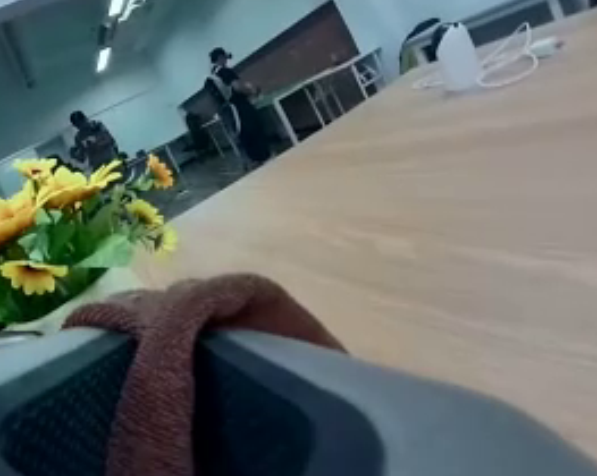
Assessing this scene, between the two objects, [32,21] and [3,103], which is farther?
[3,103]

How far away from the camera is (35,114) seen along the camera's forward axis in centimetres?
421.8

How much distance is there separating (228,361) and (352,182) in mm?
374

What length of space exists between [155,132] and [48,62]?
90.33 inches

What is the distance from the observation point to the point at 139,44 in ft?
15.976

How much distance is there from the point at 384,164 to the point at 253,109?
3.826 metres

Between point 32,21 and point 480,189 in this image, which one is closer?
point 480,189

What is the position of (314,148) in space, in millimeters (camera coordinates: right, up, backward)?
(36, 173, -680)

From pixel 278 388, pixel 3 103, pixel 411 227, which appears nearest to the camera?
pixel 278 388

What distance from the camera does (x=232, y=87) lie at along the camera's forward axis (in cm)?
371.2

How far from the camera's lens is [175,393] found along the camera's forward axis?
0.087m

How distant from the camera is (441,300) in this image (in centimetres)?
21.5

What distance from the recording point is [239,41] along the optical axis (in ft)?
14.340

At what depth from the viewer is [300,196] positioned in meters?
0.479

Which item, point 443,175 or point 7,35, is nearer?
point 443,175

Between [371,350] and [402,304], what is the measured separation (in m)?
0.038

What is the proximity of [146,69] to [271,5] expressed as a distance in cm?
278.0

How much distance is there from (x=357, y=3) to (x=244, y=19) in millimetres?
1853

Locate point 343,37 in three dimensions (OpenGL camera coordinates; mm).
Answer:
(592, 2041, -3335)

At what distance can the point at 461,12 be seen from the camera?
8.273ft

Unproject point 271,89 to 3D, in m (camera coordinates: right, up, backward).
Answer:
(-0.296, 2.055, -4.569)

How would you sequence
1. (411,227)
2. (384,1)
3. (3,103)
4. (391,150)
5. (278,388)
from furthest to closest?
(3,103)
(384,1)
(391,150)
(411,227)
(278,388)

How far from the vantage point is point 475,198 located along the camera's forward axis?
11.52 inches
